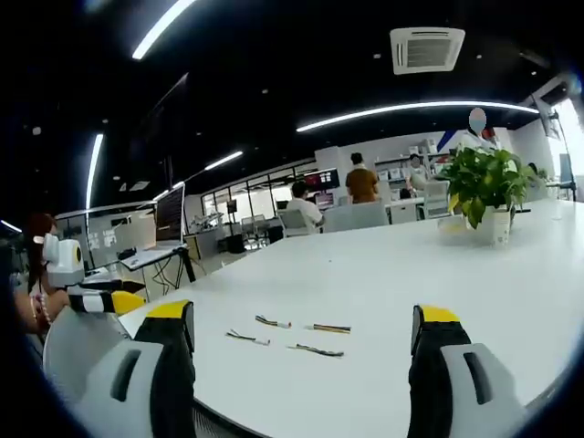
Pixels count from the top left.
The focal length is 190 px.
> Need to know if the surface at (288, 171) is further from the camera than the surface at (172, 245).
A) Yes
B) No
A
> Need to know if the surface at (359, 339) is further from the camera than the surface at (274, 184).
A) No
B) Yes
A
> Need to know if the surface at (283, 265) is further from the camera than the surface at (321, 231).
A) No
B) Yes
A
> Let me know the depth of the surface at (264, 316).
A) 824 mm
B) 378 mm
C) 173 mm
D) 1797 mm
B
